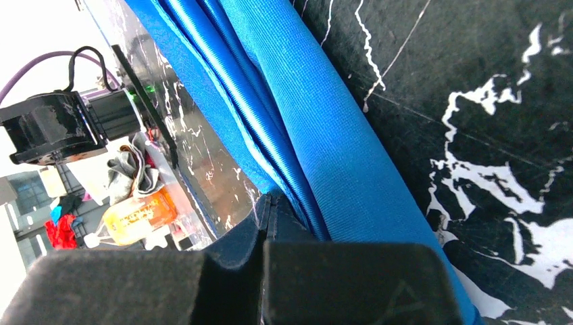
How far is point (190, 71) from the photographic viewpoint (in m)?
0.142

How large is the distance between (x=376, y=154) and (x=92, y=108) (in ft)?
1.346

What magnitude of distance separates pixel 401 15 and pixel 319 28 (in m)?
0.028

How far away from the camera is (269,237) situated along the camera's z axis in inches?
3.47

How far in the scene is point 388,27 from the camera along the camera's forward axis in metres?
0.070

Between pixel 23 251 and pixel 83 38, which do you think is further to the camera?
pixel 23 251

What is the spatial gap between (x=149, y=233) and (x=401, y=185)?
2.496 feet

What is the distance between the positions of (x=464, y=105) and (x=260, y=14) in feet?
0.204

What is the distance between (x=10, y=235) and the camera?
2160 mm

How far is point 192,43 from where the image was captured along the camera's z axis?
122 mm

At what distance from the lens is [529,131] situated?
55 mm

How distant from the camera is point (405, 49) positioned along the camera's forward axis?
69 millimetres

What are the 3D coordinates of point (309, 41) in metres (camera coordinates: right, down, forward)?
(0.006, -0.036, 0.084)

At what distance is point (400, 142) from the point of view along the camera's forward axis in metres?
0.081

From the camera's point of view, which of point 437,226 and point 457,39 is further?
point 437,226

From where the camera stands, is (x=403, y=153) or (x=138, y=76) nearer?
(x=403, y=153)

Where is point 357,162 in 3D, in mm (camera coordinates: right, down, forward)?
(20, -1, 83)
